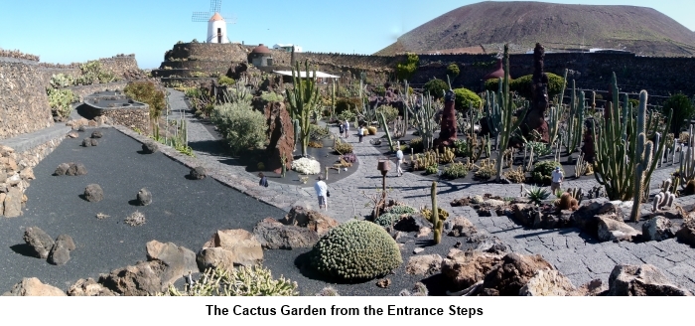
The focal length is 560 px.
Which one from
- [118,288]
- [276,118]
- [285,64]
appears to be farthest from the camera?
[285,64]

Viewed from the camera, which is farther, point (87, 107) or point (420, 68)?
point (420, 68)

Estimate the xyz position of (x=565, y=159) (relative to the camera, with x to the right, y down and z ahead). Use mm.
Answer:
(6285, -100, 16203)

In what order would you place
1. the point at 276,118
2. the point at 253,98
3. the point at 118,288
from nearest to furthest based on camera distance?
the point at 118,288, the point at 276,118, the point at 253,98

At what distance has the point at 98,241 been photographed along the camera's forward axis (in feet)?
23.5

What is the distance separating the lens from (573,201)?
9.56 metres

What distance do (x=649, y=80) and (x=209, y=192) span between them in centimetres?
2813

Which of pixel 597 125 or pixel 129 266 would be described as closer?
pixel 129 266

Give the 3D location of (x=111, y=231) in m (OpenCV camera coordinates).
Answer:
(-3.18, 0.92, 7.59)

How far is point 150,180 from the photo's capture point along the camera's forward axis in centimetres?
1023

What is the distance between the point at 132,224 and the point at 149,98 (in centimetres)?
1357

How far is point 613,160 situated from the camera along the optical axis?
408 inches

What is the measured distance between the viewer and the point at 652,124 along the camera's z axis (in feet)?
61.4

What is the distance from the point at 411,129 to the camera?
75.0 feet

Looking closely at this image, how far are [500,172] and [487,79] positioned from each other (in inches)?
786

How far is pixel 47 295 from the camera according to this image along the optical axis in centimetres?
466

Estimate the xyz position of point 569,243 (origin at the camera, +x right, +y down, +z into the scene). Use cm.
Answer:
(314, 113, 796)

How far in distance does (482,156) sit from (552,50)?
4541 centimetres

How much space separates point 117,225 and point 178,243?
3.82ft

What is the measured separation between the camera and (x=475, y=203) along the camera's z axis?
38.3 feet

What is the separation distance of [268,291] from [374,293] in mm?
1162

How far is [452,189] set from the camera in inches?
532

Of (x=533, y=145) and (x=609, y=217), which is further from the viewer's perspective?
(x=533, y=145)
